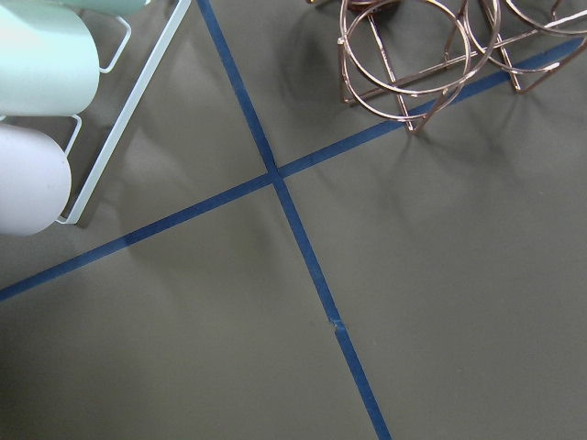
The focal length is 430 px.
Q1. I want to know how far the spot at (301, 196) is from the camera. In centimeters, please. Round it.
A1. 36

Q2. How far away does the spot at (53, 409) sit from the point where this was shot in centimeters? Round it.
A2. 38

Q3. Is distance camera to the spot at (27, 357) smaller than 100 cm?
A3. Yes

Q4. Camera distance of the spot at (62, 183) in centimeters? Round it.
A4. 29

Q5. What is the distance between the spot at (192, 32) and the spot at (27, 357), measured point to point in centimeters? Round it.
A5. 33

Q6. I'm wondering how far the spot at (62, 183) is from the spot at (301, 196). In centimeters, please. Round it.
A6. 18

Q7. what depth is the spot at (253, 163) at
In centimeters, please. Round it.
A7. 36

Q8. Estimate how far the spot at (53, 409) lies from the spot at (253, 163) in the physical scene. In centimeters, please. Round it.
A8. 29

